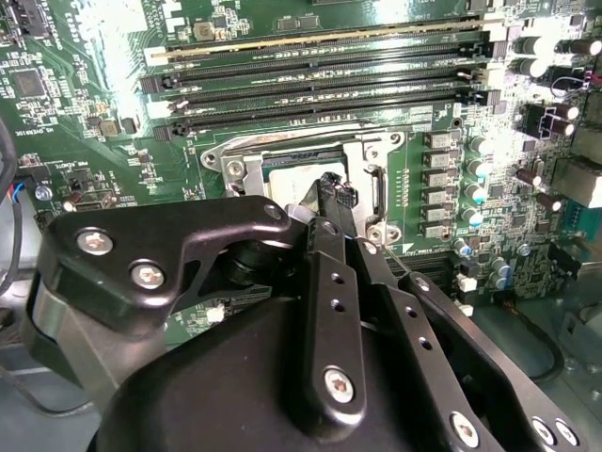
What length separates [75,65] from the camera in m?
0.165

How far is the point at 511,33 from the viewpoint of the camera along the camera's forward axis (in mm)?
171

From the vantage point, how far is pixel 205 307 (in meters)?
0.229

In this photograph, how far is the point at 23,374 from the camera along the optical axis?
227 mm

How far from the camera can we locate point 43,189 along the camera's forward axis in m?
0.187

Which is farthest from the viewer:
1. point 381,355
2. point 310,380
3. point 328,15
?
point 328,15

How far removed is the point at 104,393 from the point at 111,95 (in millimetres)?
150

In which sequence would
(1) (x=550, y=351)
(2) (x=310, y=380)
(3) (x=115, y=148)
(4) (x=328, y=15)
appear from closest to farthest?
(2) (x=310, y=380) < (4) (x=328, y=15) < (3) (x=115, y=148) < (1) (x=550, y=351)

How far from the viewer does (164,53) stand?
16.4cm

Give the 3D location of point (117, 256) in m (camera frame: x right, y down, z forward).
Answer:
(-0.036, 0.006, 0.073)

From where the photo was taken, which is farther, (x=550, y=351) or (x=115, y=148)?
(x=550, y=351)

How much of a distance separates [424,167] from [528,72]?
63 millimetres

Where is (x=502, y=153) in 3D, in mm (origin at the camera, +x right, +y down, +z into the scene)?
(108, -38, 197)

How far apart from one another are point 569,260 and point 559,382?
6.8cm

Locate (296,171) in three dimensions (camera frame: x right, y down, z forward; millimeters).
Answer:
(-2, -26, 186)

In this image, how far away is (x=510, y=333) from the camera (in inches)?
8.85

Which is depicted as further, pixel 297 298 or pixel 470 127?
pixel 470 127

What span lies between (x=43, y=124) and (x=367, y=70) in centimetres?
15.5

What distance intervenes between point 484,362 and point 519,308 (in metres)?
0.180

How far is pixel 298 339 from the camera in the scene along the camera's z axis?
0.251 ft

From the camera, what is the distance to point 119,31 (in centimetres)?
16.0

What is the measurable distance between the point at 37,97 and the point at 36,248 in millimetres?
94

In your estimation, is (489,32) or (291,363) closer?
(291,363)
